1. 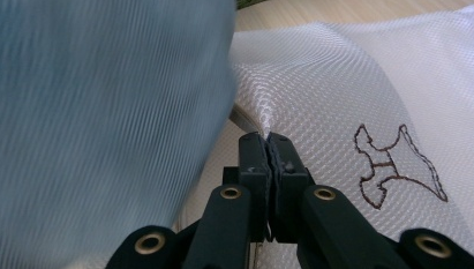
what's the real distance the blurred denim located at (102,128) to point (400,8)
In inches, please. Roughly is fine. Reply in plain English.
Straight line: 15 in.
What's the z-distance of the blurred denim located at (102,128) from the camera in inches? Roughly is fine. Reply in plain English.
It's 4 in away.
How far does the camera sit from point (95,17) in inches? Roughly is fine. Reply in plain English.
Roughly 3 in from the viewpoint.
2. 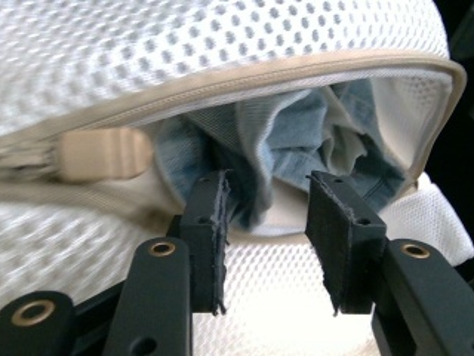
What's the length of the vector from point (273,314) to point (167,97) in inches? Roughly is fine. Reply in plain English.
They're about 4 in apart.
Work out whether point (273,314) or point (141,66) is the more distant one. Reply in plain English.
Point (273,314) is deeper.
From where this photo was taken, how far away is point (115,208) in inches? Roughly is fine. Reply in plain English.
Approximately 4 in.
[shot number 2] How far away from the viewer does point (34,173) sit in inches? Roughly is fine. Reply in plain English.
Looks like 4 in.
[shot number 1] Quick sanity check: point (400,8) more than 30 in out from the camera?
no
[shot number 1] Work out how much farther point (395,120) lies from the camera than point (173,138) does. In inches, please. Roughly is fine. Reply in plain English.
Point (395,120) sits 3 in further back.
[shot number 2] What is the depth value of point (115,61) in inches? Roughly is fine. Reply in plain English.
Depth: 4 in.
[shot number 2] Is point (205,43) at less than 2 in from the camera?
no
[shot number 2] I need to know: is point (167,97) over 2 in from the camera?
yes
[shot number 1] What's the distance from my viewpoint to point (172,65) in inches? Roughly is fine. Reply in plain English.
It's roughly 4 in from the lens.
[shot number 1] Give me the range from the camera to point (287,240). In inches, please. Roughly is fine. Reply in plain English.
Close to 3 in.
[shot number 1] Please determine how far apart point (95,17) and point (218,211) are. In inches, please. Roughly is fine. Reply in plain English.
Around 3 in.
